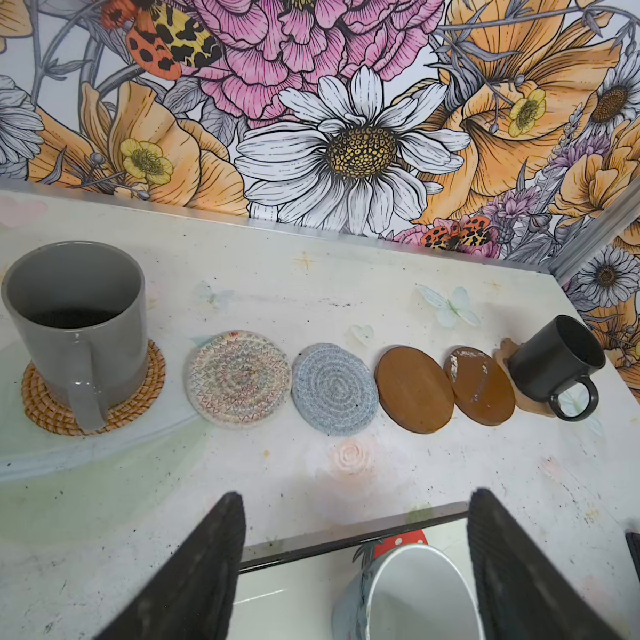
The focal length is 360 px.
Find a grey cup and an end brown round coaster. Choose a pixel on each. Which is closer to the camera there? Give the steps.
Grey cup: at (74, 285), depth ≈ 29.0 cm
End brown round coaster: at (484, 390), depth ≈ 49.7 cm
Compare the depths: 29.0 < 49.7
Closer: grey cup
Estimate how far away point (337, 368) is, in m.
0.434
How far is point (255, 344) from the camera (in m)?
0.412
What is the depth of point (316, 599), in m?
0.296
